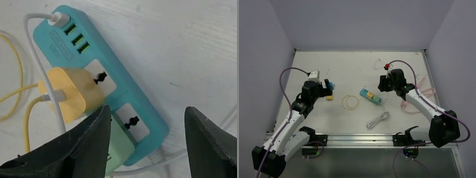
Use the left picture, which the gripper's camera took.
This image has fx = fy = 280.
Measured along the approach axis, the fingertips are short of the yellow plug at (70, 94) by 4.4 centimetres.
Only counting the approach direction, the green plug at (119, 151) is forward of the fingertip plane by 0.9 centimetres.
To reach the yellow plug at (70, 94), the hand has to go left.
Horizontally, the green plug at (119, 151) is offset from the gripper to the left.
